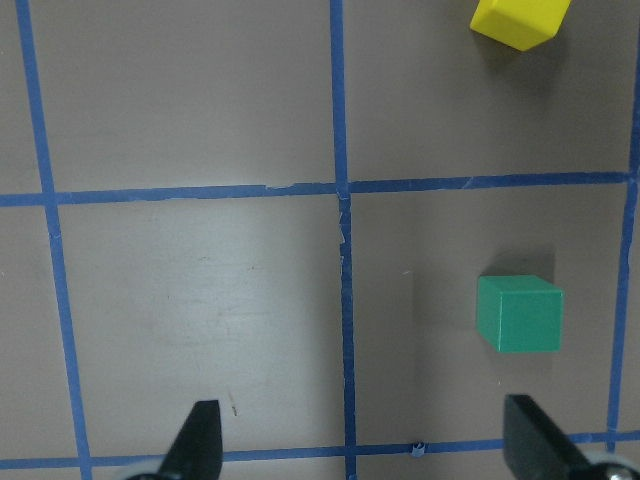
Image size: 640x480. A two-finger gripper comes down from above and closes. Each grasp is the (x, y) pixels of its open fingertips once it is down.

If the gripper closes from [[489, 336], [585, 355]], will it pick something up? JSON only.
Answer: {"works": false, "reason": "finger_hits_object"}

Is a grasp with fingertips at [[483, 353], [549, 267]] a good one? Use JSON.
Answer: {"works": true}

